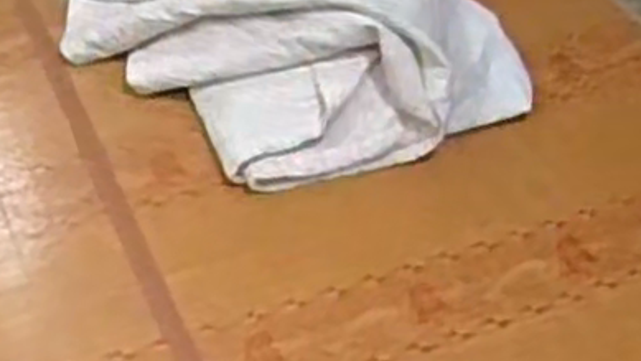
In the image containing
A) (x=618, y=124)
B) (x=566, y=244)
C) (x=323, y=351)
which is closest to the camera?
(x=323, y=351)

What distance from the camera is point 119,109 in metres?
1.32

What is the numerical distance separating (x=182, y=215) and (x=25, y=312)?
0.709ft

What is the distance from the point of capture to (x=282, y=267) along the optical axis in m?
1.20

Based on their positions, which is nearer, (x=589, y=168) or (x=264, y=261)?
(x=264, y=261)

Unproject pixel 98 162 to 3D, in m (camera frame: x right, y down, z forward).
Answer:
(-0.267, -0.021, 1.276)

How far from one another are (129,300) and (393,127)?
377 millimetres

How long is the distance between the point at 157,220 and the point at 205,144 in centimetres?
11.8

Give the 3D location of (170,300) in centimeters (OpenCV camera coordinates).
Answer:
(-16.2, 13.0, 115.8)

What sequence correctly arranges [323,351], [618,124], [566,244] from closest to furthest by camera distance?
[323,351]
[566,244]
[618,124]

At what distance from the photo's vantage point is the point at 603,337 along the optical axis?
118.5cm

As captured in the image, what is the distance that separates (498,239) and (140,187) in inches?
16.49

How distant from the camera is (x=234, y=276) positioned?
1189mm

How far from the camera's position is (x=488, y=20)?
140.9 cm

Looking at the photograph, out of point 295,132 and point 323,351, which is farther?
point 295,132

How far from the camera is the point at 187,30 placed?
1.36 m

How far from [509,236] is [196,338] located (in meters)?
0.39

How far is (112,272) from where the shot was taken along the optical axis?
1176 millimetres

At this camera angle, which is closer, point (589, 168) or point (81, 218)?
point (81, 218)

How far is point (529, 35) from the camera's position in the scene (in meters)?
1.50

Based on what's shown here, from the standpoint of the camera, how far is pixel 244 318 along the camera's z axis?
115.1 cm

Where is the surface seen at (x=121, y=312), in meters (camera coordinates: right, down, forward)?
(-0.212, 0.140, 1.139)

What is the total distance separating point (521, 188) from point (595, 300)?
0.17m
